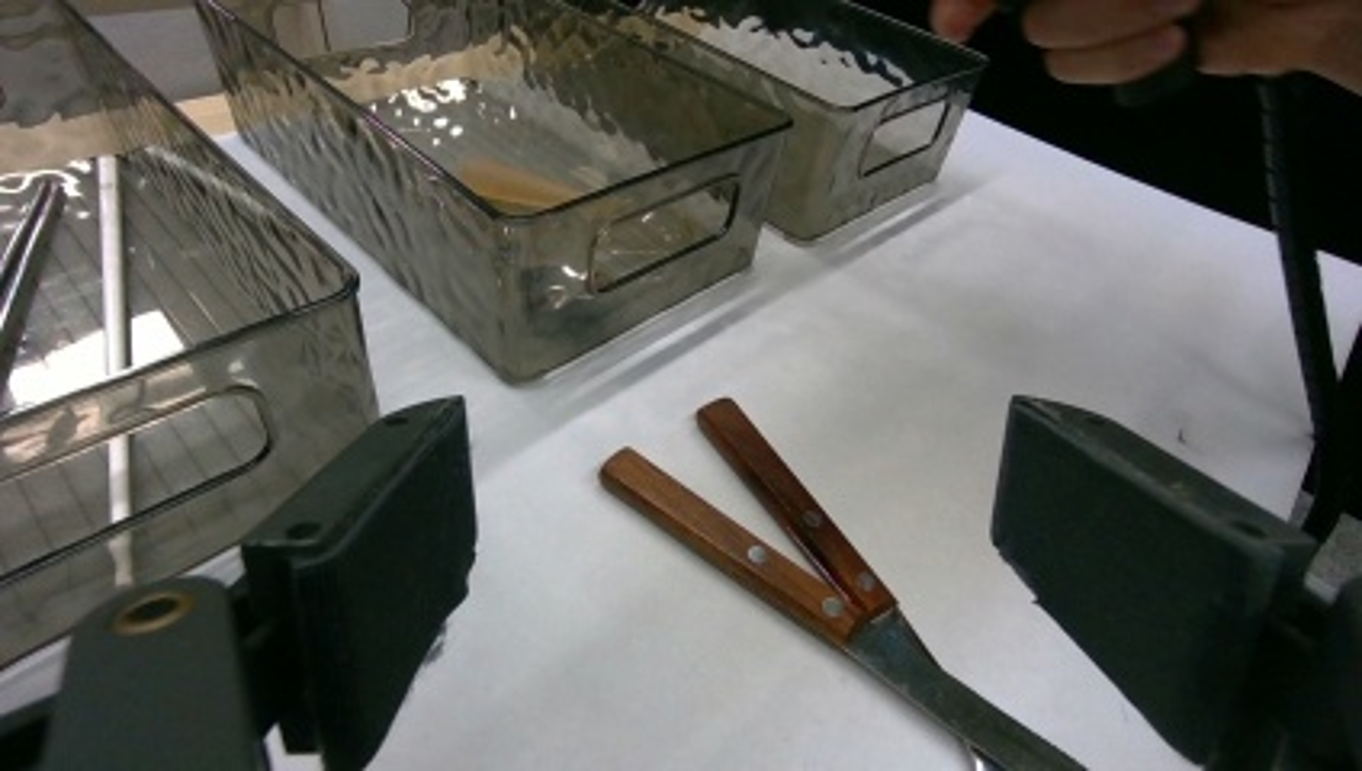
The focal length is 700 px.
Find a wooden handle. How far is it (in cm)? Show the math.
Location: (637, 480)
Edges: (609, 462), (851, 632)
Span in the image = sqrt((851 - 609)^2 + (632 - 462)^2) = 296 px
Actual span ≈ 9.5 cm
Depth = focal length * actual span / span in the image = 700 * 9.5 / 296 = 22.5 cm
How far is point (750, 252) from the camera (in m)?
0.346
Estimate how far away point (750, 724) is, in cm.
19.5
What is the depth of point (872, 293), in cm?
35.2
